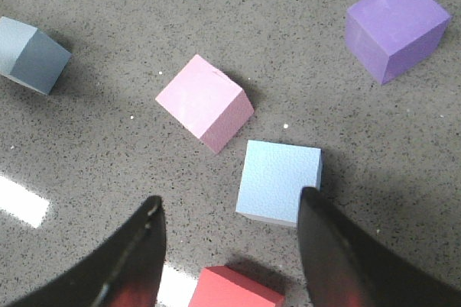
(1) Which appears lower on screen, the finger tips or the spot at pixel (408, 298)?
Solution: In the photo, the spot at pixel (408, 298) appears lower than the finger tips.
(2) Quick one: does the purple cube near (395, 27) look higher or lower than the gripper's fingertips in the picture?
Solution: The purple cube near (395, 27) is higher in the picture.
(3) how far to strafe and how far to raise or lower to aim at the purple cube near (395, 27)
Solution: The move is 14cm to the right and 3cm up.
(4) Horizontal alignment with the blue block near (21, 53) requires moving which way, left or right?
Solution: Left, judging by the image.
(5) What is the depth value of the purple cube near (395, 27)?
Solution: Roughly 32cm from the viewpoint.
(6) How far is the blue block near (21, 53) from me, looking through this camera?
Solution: Approximately 41cm.
